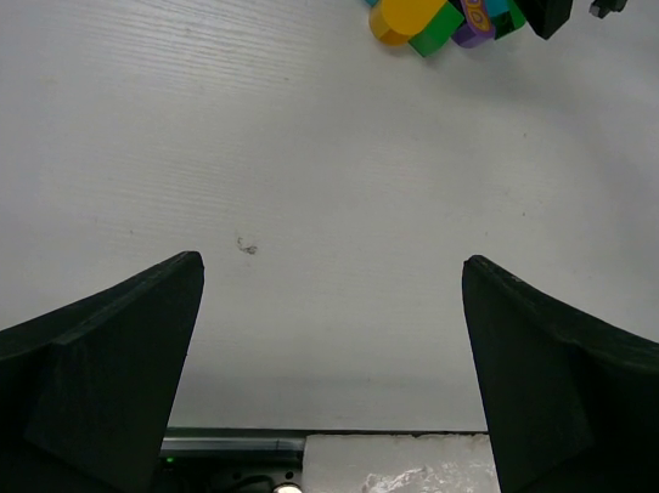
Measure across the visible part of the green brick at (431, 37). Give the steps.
Actual size ≈ 4.1 cm
Edge pixels: (418, 52), (457, 11)
Size in the image = √((457 − 418)² + (52 − 11)²) = 57 px
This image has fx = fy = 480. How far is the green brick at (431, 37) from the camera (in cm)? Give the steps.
Distance from the camera = focal length × actual size / size in the image = 480 × 4.1 / 57 = 34.5 cm
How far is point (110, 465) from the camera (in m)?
0.09
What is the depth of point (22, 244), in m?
0.32
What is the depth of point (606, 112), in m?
0.42
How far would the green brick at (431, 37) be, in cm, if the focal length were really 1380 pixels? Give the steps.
Distance from the camera = focal length × actual size / size in the image = 1380 × 4.1 / 57 = 99.3 cm
